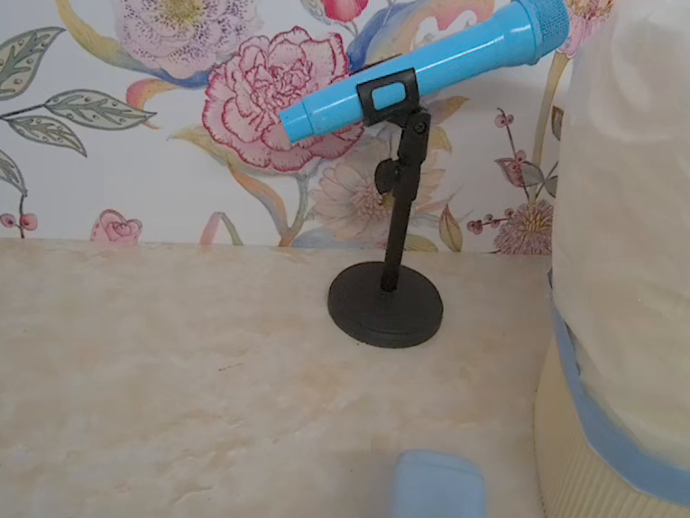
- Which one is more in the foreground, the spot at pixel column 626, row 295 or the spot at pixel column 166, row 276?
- The spot at pixel column 626, row 295.
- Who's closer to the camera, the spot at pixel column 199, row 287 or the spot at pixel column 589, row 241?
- The spot at pixel column 589, row 241.
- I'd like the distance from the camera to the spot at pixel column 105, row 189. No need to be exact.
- Approx. 60 cm.
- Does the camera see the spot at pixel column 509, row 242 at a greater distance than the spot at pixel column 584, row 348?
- Yes.
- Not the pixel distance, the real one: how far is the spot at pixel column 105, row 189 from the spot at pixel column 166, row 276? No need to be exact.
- Approx. 10 cm.
